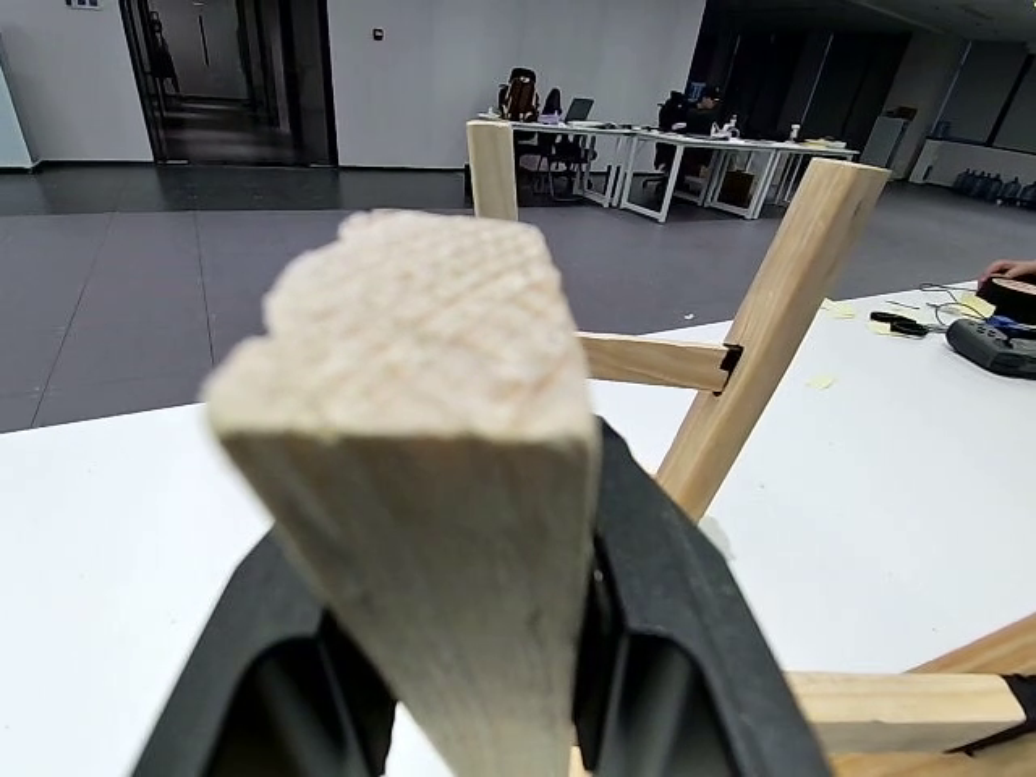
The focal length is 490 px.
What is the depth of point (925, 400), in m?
0.484
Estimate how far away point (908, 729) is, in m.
0.118
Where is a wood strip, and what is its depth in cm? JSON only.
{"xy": [408, 421], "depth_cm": 4.2}
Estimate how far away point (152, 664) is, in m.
0.204
